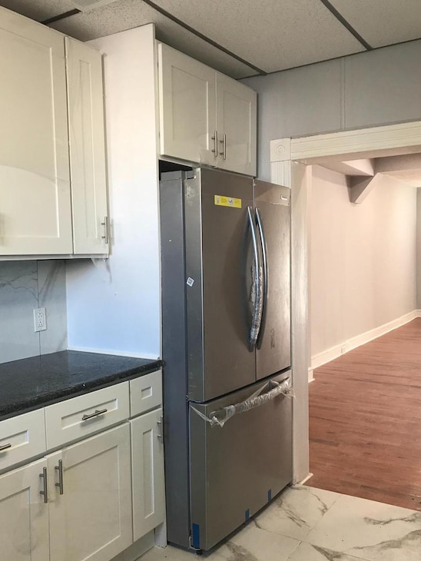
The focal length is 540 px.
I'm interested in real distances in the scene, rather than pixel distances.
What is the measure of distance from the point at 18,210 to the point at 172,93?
2.95ft

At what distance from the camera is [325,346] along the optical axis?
20.7 ft

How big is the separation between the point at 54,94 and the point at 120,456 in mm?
1545

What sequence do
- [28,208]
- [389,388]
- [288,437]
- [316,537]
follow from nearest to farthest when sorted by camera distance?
1. [28,208]
2. [316,537]
3. [288,437]
4. [389,388]

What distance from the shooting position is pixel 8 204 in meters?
2.09

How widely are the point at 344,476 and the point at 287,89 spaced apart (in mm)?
2302

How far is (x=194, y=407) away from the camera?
2.38m

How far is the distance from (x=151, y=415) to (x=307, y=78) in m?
1.96

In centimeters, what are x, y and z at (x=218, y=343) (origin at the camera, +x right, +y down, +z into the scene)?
(4, 28, 241)

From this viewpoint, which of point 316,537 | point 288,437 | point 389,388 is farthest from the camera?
point 389,388

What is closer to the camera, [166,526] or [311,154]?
[166,526]

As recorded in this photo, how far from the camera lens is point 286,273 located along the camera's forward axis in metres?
2.97

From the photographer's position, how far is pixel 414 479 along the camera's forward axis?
3171 mm

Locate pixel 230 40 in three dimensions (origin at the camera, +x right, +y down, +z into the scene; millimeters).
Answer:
(98, -1149, 2596)

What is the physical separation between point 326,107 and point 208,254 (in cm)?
115

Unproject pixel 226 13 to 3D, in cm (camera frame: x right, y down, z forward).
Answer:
(7, -114, 231)

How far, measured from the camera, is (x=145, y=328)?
2.50m

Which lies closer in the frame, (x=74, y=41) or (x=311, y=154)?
(x=74, y=41)

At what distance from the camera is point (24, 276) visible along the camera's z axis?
257 cm

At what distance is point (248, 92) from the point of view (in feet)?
10.0

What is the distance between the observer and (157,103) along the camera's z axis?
241 centimetres

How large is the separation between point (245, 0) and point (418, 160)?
5007mm

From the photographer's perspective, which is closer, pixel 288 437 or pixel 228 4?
pixel 228 4
